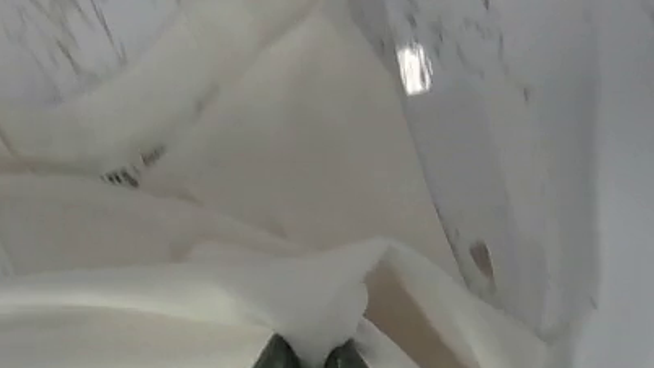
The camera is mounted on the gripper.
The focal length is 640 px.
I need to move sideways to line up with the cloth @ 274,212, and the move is 0.016 meters left.
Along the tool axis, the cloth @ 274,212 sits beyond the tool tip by 0.106 meters.
